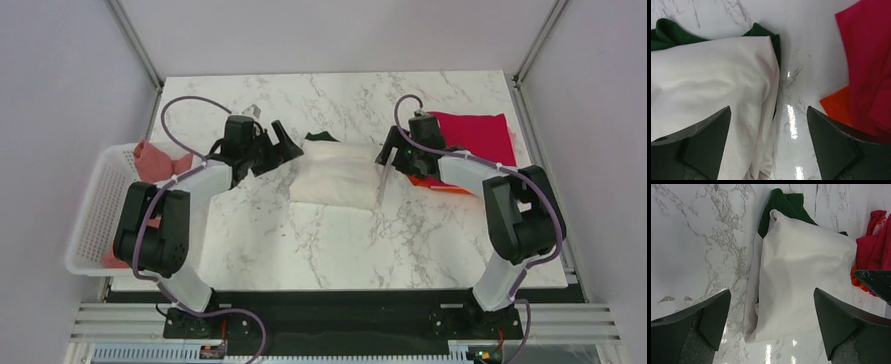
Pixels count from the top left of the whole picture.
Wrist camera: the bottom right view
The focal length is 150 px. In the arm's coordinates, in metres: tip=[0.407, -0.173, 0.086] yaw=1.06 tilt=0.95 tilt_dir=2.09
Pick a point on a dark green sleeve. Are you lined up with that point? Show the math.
Dark green sleeve: at (782, 206)
Spot straight below the gripper: (741, 283)
Gap right in the image ≈ 0.049 m
Gap up in the image ≈ 0.105 m
Image right, in the arm's axes = (cos(yaw), sin(yaw)) = (cos(1.06), sin(1.06)) = (0.489, 0.872)
Image up, in the arm's axes = (-sin(yaw), cos(yaw)) = (-0.872, 0.489)
Move = gap right × image right + gap up × image up = 0.049 × (0.489, 0.872) + 0.105 × (-0.872, 0.489) = (-0.068, 0.094) m
Goal = tip + move = (0.407, -0.173) + (-0.068, 0.094) = (0.339, -0.079) m
Distance to move = √((-0.068)² + 0.094²) = 0.116 m
Lined up (within 0.02 m)? 0.116 ≥ 0.02, so no
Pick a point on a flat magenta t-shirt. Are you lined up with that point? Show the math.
Flat magenta t-shirt: at (872, 247)
Spot straight below the gripper: (741, 283)
Gap right in the image ≈ 0.365 m
Gap up in the image ≈ 0.063 m
Image right, in the arm's axes = (cos(yaw), sin(yaw)) = (cos(1.06), sin(1.06)) = (0.489, 0.872)
Image up, in the arm's axes = (-sin(yaw), cos(yaw)) = (-0.872, 0.489)
Move = gap right × image right + gap up × image up = 0.365 × (0.489, 0.872) + 0.063 × (-0.872, 0.489) = (0.124, 0.349) m
Goal = tip + move = (0.407, -0.173) + (0.124, 0.349) = (0.531, 0.176) m
Distance to move = √(0.124² + 0.349²) = 0.370 m
Lined up (within 0.02 m)? 0.370 ≥ 0.02, so no
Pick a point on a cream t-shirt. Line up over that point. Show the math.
Cream t-shirt: at (801, 277)
Spot straight below the gripper: (741, 283)
Gap right in the image ≈ 0.076 m
Gap up in the image ≈ 0.006 m
Image right, in the arm's axes = (cos(yaw), sin(yaw)) = (cos(1.06), sin(1.06)) = (0.489, 0.872)
Image up, in the arm's axes = (-sin(yaw), cos(yaw)) = (-0.872, 0.489)
Move = gap right × image right + gap up × image up = 0.076 × (0.489, 0.872) + 0.006 × (-0.872, 0.489) = (0.032, 0.069) m
Goal = tip + move = (0.407, -0.173) + (0.032, 0.069) = (0.439, -0.104) m
Distance to move = √(0.032² + 0.069²) = 0.076 m
Already lined up (within 0.02 m)? 0.076 ≥ 0.02, so no
